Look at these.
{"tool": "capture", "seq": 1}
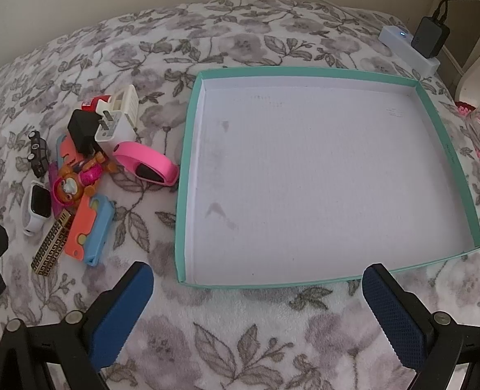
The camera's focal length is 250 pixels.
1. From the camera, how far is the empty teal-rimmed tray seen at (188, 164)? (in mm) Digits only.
226
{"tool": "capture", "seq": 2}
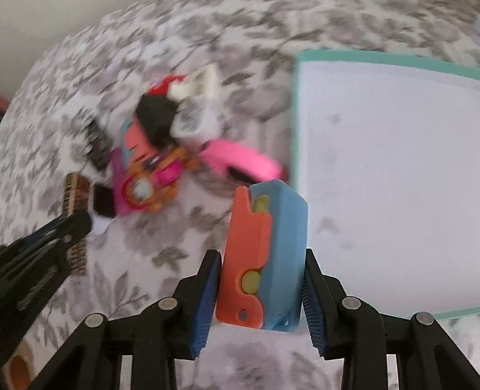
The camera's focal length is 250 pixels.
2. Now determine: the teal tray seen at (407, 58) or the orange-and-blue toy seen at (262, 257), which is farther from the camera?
teal tray
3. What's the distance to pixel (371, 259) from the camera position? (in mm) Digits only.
167
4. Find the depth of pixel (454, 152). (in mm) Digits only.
168
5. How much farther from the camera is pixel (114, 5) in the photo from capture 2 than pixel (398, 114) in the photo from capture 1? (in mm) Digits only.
197
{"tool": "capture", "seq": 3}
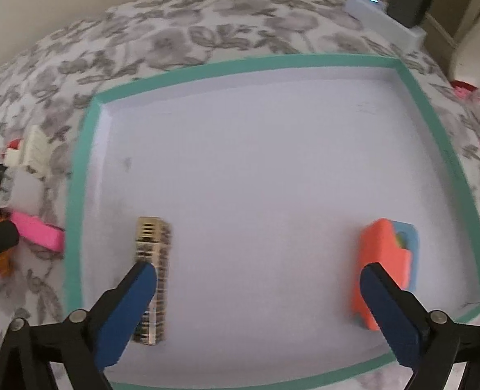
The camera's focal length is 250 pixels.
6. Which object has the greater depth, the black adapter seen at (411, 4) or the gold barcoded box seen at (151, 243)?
black adapter
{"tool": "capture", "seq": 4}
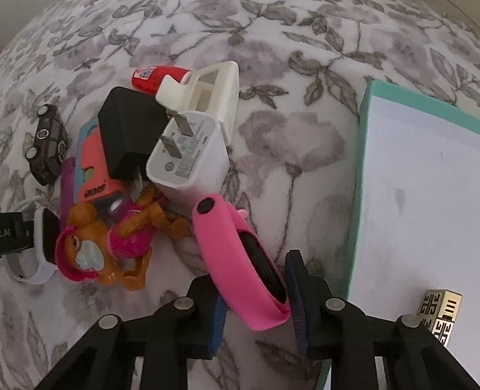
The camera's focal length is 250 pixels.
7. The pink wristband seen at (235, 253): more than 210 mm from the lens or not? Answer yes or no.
No
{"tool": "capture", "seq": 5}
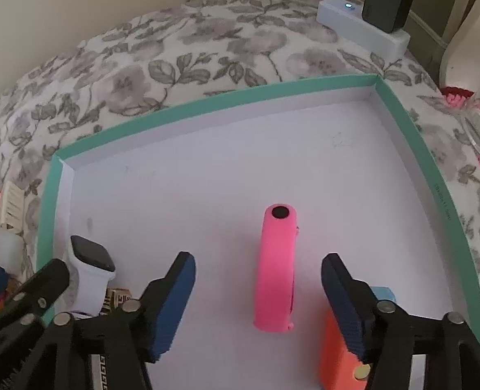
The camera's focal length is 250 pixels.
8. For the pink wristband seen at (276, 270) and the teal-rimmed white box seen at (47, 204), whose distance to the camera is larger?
teal-rimmed white box
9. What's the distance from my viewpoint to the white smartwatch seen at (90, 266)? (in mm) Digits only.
129
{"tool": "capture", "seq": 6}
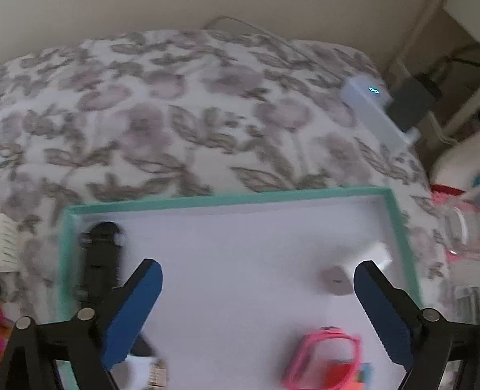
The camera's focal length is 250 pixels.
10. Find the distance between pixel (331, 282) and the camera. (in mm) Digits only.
187
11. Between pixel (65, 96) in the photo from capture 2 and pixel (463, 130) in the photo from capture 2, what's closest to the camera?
pixel (463, 130) in the photo from capture 2
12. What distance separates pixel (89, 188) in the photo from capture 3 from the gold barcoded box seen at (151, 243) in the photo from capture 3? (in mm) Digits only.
82
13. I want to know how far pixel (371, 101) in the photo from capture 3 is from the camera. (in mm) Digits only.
197
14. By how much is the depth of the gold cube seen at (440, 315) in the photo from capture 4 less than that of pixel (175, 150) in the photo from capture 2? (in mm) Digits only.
137
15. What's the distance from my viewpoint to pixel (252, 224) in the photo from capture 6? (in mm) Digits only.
212
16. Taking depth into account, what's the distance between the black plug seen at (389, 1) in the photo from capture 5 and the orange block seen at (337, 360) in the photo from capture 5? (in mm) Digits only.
304
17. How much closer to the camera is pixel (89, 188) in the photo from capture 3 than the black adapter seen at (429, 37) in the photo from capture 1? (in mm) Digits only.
69
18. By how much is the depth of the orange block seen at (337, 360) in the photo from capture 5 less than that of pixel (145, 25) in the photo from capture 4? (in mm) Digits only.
117
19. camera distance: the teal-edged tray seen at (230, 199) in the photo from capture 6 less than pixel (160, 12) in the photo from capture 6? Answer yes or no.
Yes
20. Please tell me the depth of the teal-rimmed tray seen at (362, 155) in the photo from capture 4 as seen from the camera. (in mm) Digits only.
117
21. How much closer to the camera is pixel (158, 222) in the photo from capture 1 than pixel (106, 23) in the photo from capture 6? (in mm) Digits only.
83
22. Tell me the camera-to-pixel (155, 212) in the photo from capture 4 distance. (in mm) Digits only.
115
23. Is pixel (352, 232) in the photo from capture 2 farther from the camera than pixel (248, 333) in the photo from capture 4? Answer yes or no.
Yes
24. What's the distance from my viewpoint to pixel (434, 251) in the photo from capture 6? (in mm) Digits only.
223
